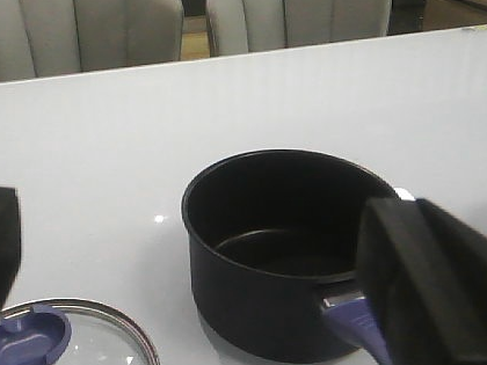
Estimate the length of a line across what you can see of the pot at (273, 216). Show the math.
True span ~ 16.9 cm
Edges: (249, 353), (302, 151)
Apparent span = sqrt((302 - 249)**2 + (353 - 151)**2) = 209 px
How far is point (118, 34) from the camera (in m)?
1.318
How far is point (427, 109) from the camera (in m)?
0.774
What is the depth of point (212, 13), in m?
1.266
